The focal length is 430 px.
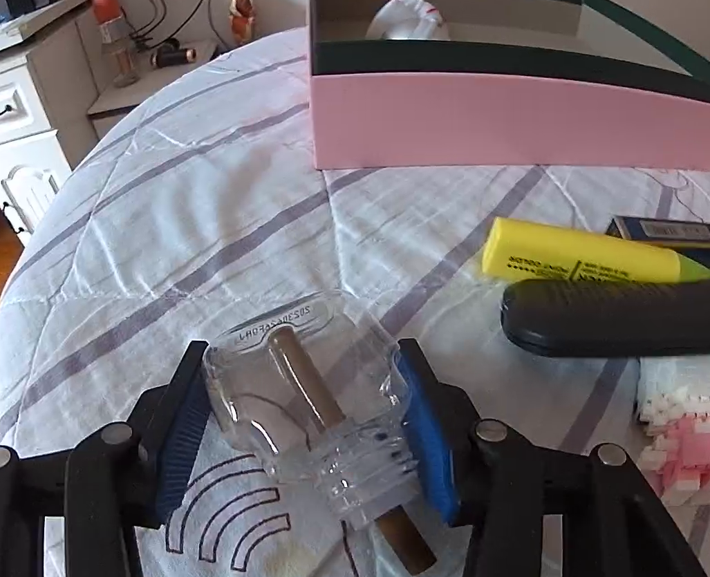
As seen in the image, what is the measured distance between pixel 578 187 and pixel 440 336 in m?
0.116

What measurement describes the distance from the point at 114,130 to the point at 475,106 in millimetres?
209

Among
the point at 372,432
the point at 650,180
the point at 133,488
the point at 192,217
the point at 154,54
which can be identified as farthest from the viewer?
the point at 154,54

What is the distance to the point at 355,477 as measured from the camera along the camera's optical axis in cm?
9.4

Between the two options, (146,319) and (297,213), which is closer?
(146,319)

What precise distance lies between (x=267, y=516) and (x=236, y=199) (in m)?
0.123

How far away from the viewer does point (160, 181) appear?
0.574ft

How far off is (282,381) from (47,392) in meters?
0.078

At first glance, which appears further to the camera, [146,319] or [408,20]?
[408,20]

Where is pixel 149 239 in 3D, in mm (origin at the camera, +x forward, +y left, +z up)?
(152, 80, 18)

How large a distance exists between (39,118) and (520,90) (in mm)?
948

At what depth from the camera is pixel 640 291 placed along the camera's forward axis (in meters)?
0.109

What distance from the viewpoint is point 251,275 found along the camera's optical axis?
0.142m

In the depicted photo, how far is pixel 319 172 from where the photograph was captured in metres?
0.184

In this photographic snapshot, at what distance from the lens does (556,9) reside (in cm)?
32.1

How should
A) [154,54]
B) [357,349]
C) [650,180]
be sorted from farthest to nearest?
1. [154,54]
2. [650,180]
3. [357,349]

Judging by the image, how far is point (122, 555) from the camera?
48mm

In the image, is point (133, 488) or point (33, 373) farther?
point (33, 373)

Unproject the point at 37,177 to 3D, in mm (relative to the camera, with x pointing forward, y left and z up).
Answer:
(790, 758, 252)

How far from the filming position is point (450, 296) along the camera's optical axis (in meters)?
0.139

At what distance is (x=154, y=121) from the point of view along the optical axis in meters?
0.215

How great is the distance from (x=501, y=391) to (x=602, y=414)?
0.114ft

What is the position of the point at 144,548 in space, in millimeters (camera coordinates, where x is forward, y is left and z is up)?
(84, 50, -68)
